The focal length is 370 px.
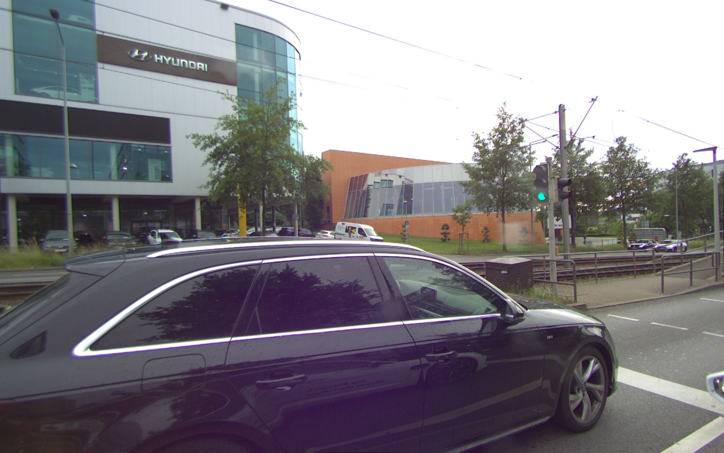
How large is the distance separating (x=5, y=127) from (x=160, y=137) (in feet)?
30.8

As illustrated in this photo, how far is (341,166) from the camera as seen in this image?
64.3 metres

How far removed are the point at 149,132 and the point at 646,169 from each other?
5599 centimetres

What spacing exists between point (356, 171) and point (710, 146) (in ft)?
185

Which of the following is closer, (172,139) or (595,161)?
(172,139)

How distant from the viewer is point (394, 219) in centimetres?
5530

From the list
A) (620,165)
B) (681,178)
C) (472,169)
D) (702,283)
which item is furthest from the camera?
(681,178)

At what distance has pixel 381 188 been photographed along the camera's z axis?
6463 cm

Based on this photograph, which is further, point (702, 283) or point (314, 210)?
point (314, 210)

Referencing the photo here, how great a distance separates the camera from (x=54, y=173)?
2693cm

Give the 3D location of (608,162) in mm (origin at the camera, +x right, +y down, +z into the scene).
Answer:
(32933, -8704, 50283)

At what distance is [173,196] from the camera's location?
37687 mm

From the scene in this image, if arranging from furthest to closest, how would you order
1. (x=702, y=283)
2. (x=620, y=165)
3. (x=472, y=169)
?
(x=620, y=165)
(x=472, y=169)
(x=702, y=283)

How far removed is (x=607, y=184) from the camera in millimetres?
46862

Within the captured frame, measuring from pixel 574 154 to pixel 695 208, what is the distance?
131 feet

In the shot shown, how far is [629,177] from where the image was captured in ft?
152

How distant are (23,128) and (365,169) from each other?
48.2m

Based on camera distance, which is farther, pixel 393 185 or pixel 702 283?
pixel 393 185

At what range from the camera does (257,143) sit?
72.9 ft

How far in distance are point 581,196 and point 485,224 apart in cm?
1157

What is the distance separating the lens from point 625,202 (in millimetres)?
45781

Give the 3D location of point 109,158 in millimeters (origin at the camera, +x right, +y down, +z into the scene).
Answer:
(-19823, -5298, 28876)

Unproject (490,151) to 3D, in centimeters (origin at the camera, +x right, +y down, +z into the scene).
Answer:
(1187, -699, 3503)
